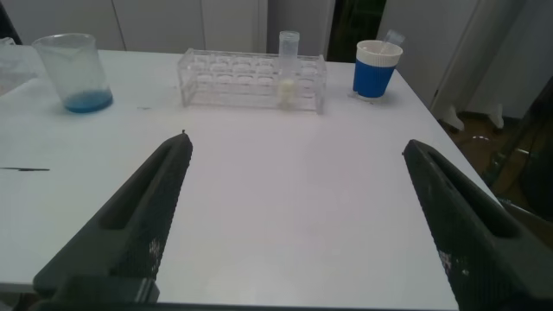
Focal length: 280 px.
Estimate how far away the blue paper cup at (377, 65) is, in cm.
51.0
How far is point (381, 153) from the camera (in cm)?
39.9
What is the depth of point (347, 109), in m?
0.493
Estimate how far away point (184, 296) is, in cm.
23.8
